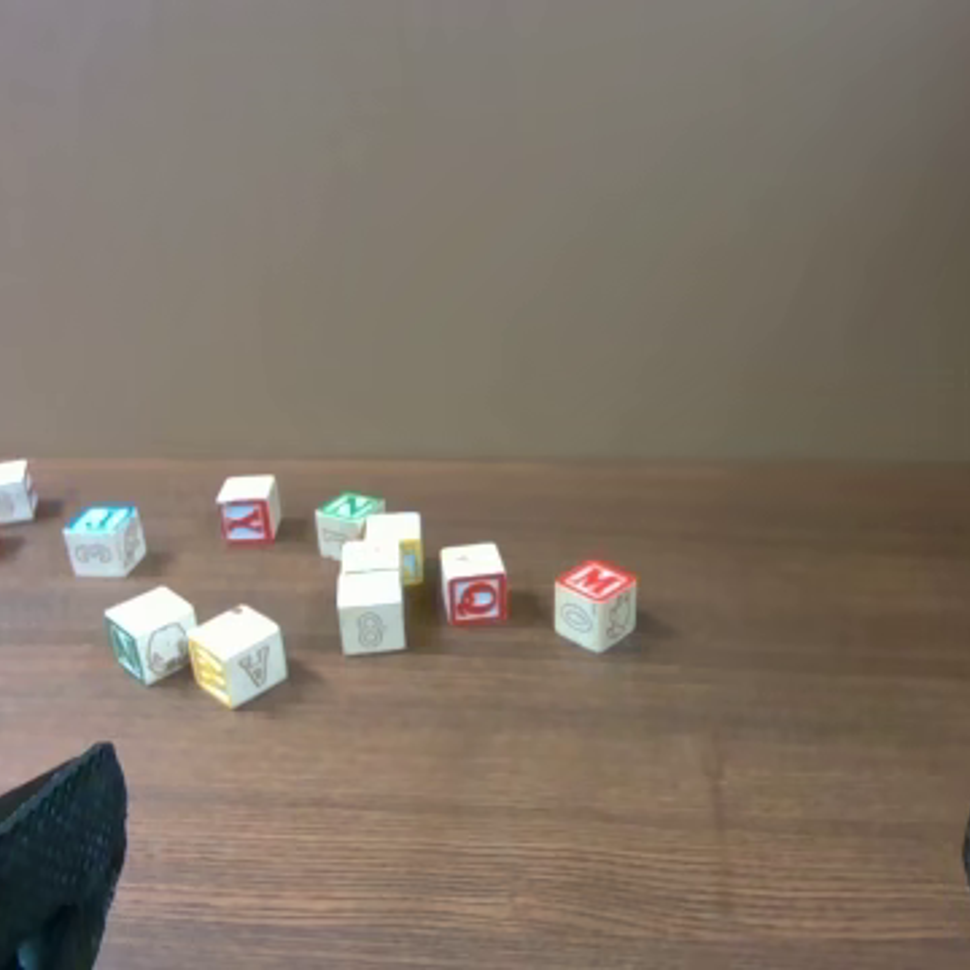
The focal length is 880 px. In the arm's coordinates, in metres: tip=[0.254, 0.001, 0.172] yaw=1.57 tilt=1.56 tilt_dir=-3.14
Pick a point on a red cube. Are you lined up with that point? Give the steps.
Red cube: pixel (596, 604)
Spot straight below the gripper: below the picture
Error right in the picture ≈ 0.022 m
Error up in the picture ≈ 0.280 m
Picture right, in the arm's axes = (cos(yaw), sin(yaw)) = (cos(1.57), sin(1.57)) = (0.001, 1.000)
Picture up, in the arm's axes = (-sin(yaw), cos(yaw)) = (-1.000, 0.001)
Move = error right × picture right + error up × picture up = 0.022 × (0.001, 1.000) + 0.280 × (-1.000, 0.001) = (-0.280, 0.022) m
Target = tip + move = (0.254, 0.001) + (-0.280, 0.022) = (-0.026, 0.023) m
Length of the move = √((-0.280)² + 0.022²) = 0.281 m
Lined up (within 0.02 m)? 0.281 ≥ 0.02, so no
